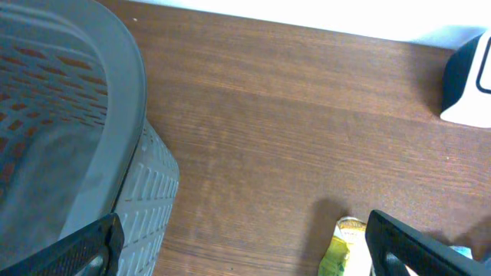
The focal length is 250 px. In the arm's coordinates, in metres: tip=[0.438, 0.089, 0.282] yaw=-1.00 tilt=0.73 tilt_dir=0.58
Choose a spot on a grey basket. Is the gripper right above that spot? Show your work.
Grey basket: pixel (69, 115)
Going straight down, the gripper lands at: (248, 213)
Error right in the picture ≈ -0.257 m
Error up in the picture ≈ 0.134 m
Picture right, in the arm's axes = (cos(yaw), sin(yaw)) = (cos(-1.00), sin(-1.00)) = (0.540, -0.841)
Picture up, in the arm's axes = (-sin(yaw), cos(yaw)) = (0.841, 0.540)
Move = error right · picture right + error up · picture up = -0.257 · (0.540, -0.841) + 0.134 · (0.841, 0.540) = (-0.026, 0.288) m
New position = tip + move = (0.438, 0.089) + (-0.026, 0.288) = (0.412, 0.377) m
Distance to move = √((-0.026)² + 0.288²) = 0.289 m
Lined up (within 0.02 m)? 0.289 ≥ 0.02, so no
